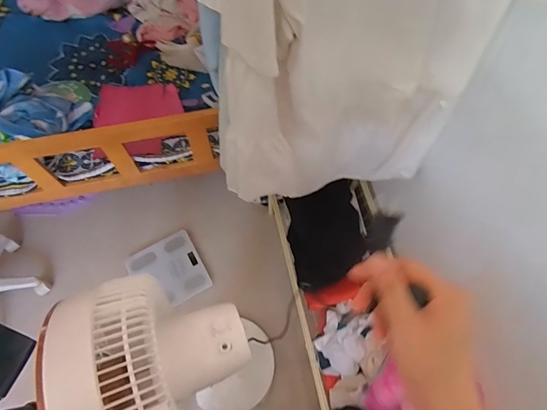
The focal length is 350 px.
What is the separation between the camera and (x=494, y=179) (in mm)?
796

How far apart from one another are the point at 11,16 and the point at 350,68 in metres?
1.455

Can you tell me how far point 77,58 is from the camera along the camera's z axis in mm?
1242

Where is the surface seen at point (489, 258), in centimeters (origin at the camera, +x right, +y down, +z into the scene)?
(48.5, 12.1, 79.6)

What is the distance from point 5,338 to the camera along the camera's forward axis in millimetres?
465

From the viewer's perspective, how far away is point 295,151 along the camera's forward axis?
2.356 feet

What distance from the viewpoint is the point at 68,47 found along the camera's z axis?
125.3cm

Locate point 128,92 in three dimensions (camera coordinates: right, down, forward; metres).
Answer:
(-0.489, -0.377, 1.168)

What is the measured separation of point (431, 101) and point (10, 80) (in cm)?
120.6

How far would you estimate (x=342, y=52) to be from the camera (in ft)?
1.721

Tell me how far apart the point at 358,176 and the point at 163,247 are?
799 millimetres

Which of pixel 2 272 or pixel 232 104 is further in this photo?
pixel 2 272

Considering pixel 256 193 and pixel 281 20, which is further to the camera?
pixel 256 193

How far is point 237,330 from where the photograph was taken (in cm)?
53.0

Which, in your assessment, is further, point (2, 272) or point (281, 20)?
point (2, 272)

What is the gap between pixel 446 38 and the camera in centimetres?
54.5

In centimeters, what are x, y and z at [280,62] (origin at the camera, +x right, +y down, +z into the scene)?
(1.1, -22.0, 54.3)

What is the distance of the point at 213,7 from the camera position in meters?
0.469

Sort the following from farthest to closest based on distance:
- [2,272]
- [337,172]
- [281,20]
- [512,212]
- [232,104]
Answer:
[2,272], [337,172], [512,212], [232,104], [281,20]

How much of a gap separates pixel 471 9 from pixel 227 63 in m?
0.364

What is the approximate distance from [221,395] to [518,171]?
0.992m

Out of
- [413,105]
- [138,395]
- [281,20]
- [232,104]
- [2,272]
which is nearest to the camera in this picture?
[138,395]

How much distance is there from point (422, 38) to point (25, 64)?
56.09 inches
